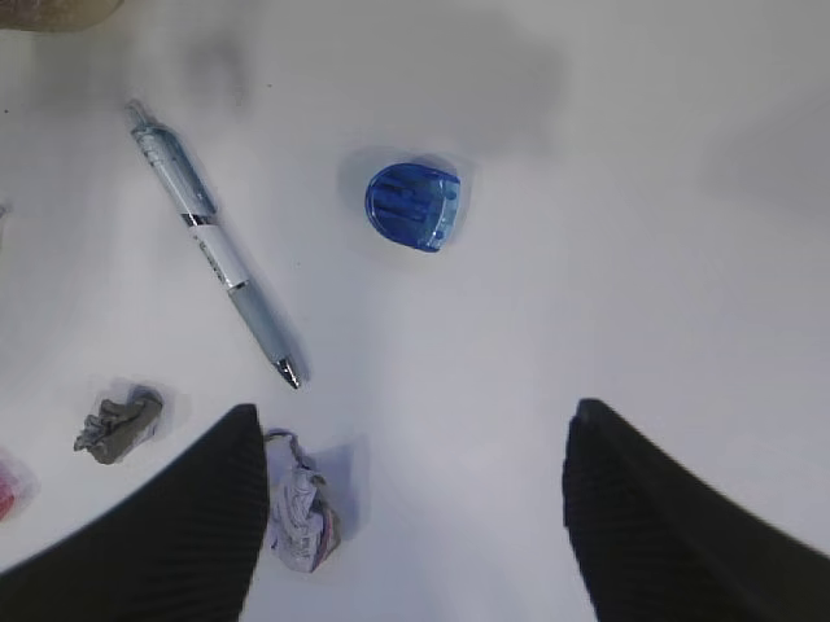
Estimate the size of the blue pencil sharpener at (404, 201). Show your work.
Actual size: about 4.2 cm
Endpoints: (367, 189), (456, 219)
Apparent size = sqrt((456 - 367)^2 + (219 - 189)^2) = 94 px
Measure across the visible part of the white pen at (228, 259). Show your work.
Actual size: about 14.4 cm
Endpoints: (133, 101), (295, 369)
Apparent size = sqrt((295 - 133)^2 + (369 - 101)^2) = 313 px
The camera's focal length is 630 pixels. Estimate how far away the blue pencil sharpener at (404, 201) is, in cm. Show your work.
Distance from the camera = focal length * actual size / apparent size = 630 * 4.2 / 94 = 28.1 cm
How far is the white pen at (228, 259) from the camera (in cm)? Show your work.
Distance from the camera = focal length * actual size / apparent size = 630 * 14.4 / 313 = 29.0 cm
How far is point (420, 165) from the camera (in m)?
0.293
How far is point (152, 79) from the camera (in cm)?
29.3
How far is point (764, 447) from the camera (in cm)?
30.4
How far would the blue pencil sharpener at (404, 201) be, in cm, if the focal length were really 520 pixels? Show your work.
Distance from the camera = focal length * actual size / apparent size = 520 * 4.2 / 94 = 23.2 cm
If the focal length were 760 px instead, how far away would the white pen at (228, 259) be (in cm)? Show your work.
Distance from the camera = focal length * actual size / apparent size = 760 * 14.4 / 313 = 35.0 cm
